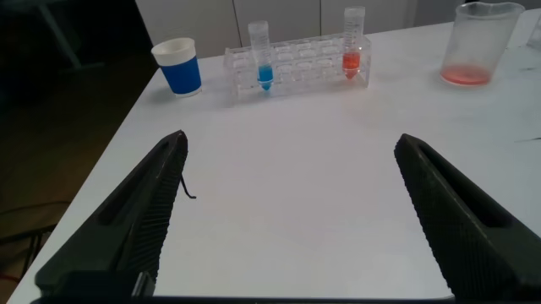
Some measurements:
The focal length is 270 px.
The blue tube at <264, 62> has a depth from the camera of 0.450 metres.
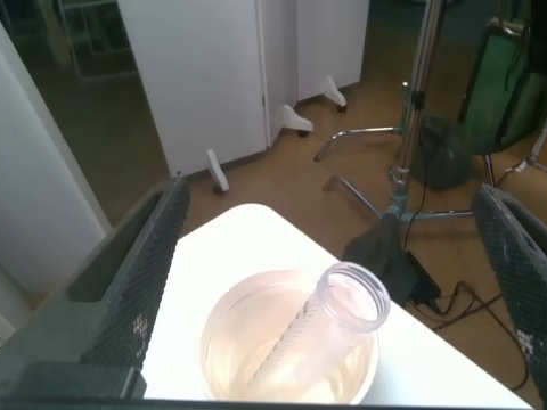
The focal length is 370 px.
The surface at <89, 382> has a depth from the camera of 0.064 metres.
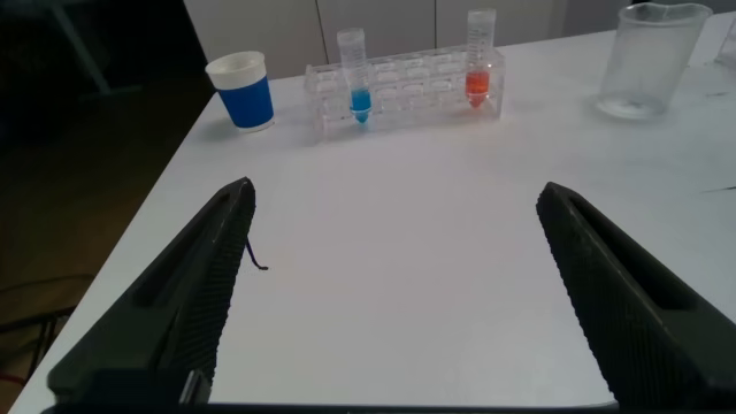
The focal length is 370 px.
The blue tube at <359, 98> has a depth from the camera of 0.452 metres.
